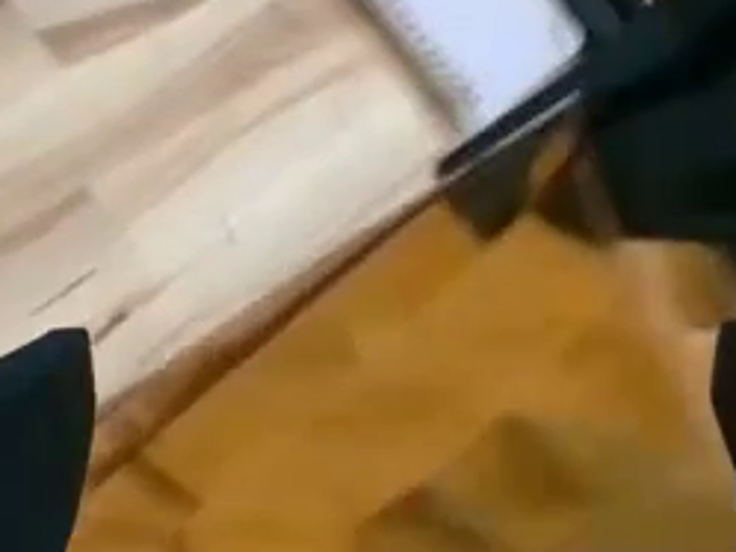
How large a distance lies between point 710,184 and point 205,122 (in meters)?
0.280

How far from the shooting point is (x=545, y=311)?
18.3 cm

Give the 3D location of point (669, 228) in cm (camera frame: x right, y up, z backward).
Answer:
(5.7, 0.9, -18.4)

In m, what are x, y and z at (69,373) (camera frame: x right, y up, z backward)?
(-0.030, -0.010, -0.096)

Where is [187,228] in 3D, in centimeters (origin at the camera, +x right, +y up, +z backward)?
(-7.5, 2.0, -39.3)

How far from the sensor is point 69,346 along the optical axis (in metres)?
0.099

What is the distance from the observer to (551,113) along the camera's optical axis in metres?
0.191

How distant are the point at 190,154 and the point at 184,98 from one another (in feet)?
0.091

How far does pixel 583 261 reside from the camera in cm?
18.4

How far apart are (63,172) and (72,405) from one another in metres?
0.293

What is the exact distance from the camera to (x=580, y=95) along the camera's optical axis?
0.187 metres

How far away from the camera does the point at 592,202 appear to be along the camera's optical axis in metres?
0.184

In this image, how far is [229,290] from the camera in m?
0.394

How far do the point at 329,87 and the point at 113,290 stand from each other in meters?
0.159

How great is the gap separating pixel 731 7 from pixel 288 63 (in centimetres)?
30.3

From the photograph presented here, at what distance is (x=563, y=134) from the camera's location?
7.34 inches

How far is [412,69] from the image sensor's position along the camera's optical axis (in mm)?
499
